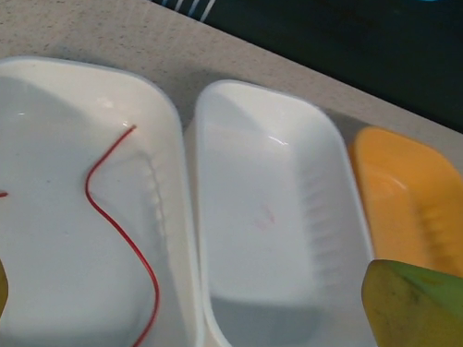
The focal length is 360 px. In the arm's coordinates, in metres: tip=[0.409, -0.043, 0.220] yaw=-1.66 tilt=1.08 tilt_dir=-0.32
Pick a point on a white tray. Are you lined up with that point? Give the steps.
White tray: pixel (35, 119)
Going straight down, the gripper lands at: (72, 334)
Error right in the picture ≈ -0.061 m
Error up in the picture ≈ 0.167 m
Picture right, in the arm's axes = (cos(yaw), sin(yaw)) = (cos(-1.66), sin(-1.66)) = (-0.089, -0.996)
Picture up, in the arm's axes = (-sin(yaw), cos(yaw)) = (0.996, -0.089)
Move = error right · picture right + error up · picture up = -0.061 · (-0.089, -0.996) + 0.167 · (0.996, -0.089) = (0.172, 0.046) m
New position = tip + move = (0.409, -0.043) + (0.172, 0.046) = (0.581, 0.003) m
Length of the move = √(0.172² + 0.046²) = 0.178 m
Lined up (within 0.02 m)? 0.178 ≥ 0.02, so no
